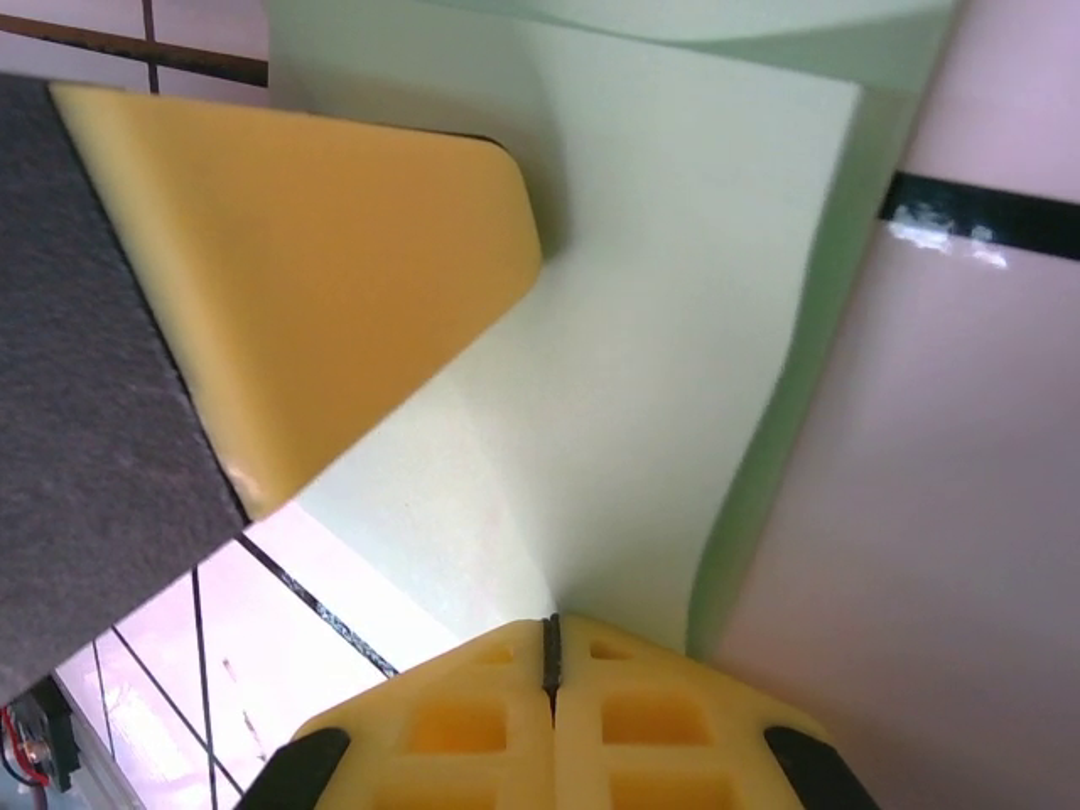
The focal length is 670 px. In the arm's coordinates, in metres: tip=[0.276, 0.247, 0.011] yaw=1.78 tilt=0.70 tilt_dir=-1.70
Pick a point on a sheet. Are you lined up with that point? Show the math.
Sheet: pixel (675, 338)
Where the gripper would land if lowered straight down: (568, 647)
Error right in the picture ~ 0.017 m
Error up in the picture ~ 0.045 m
Picture right, in the arm's axes = (cos(yaw), sin(yaw)) = (cos(1.78), sin(1.78)) = (-0.208, 0.978)
Picture up, in the arm's axes = (-sin(yaw), cos(yaw)) = (-0.978, -0.208)
Move = error right * picture right + error up * picture up = 0.017 * (-0.208, 0.978) + 0.045 * (-0.978, -0.208) = (-0.048, 0.007) m
Target = tip + move = (0.276, 0.247) + (-0.048, 0.007) = (0.228, 0.254) m
Length of the move = sqrt((-0.048)**2 + 0.007**2) = 0.049 m
Lined up (within 0.02 m)? 0.049 >= 0.02, so no
